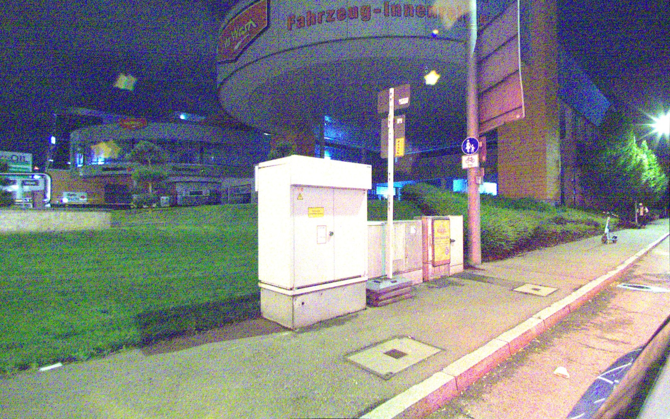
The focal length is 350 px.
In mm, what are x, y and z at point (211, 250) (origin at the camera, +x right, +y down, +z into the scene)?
(-2278, 831, 6628)

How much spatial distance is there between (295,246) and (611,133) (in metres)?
36.8

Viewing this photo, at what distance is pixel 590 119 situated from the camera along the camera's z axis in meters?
40.2

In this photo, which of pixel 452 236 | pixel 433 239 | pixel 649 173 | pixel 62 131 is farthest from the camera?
pixel 62 131

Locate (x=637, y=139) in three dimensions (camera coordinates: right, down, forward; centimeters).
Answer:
(2531, -524, 2856)

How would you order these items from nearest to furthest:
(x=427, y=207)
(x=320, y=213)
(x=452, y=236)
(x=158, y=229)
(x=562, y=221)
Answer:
1. (x=320, y=213)
2. (x=452, y=236)
3. (x=158, y=229)
4. (x=427, y=207)
5. (x=562, y=221)

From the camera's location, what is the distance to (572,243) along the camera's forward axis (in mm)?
13087

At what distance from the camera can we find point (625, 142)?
2967 centimetres

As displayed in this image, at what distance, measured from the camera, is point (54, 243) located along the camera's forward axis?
5512 millimetres

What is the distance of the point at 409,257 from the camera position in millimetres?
6070

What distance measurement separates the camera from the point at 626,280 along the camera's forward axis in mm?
7097

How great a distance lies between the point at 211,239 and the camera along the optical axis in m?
7.43

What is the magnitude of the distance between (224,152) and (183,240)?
58198 millimetres

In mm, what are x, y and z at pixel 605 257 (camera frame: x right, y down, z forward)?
(7416, 1354, 9354)

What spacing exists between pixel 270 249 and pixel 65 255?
135 inches

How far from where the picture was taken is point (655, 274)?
7.65 m

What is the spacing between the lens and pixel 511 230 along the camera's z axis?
937 cm

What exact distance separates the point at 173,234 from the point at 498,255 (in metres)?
8.11

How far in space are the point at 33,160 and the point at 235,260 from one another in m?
61.3

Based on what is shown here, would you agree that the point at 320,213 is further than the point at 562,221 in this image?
No

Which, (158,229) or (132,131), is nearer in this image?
(158,229)

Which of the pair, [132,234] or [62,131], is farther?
[62,131]

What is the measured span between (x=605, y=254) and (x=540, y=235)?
12.0 feet
